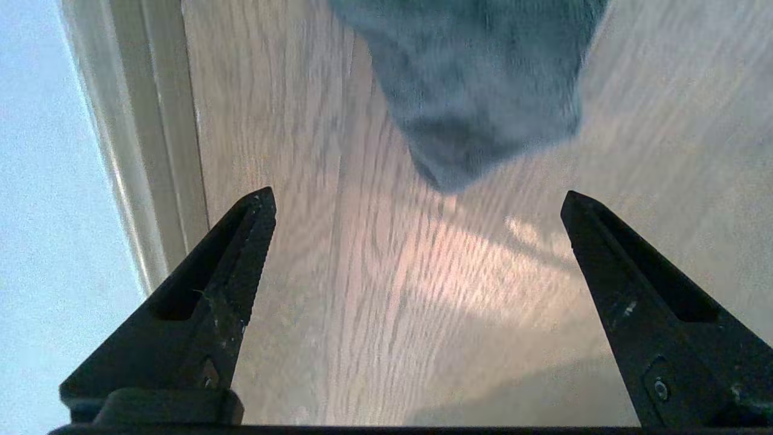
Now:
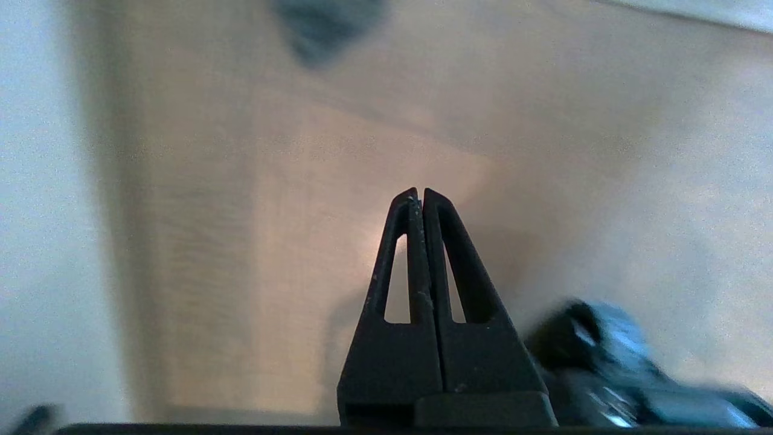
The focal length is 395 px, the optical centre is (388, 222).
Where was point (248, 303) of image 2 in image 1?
[315, 375]
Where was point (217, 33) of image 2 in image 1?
[309, 106]
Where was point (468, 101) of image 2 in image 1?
[667, 244]
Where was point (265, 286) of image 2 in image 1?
[336, 366]
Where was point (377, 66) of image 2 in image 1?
[536, 179]
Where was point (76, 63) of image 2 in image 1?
[123, 157]
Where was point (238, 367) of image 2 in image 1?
[298, 420]
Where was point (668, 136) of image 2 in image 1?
out of view
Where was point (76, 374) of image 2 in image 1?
out of view
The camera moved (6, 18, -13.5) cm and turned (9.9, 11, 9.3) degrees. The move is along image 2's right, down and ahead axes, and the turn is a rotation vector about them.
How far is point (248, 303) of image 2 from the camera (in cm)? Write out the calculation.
Same point in image 1: (315, 375)
Lens distortion: small
Without the rotation = (315, 375) rotated by (-9.9, -11, -9.3) degrees = (258, 489)
Shift in y = 489 - 303 = 186 px
Pixels from centre = 489 - 222 = 267 px
Depth = (focal length * move down - pixels from centre * move ahead) / shift = (395 * 18 - 267 * (-13.5)) / 186 = (7110 - (-3604.5)) / 186 = 10714.5 / 186 = 57.6 cm
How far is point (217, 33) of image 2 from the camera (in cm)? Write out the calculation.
Same point in image 1: (309, 106)
Lens distortion: small
Without the rotation = (309, 106) rotated by (-9.9, -11, -9.3) degrees = (217, 193)
Shift in y = 193 - 33 = 160 px
Pixels from centre = 193 - 222 = -29 px
Depth = (focal length * move down - pixels from centre * move ahead) / shift = (395 * 18 - (-29) * (-13.5)) / 160 = (7110 - 391.5) / 160 = 6718.5 / 160 = 42.0 cm
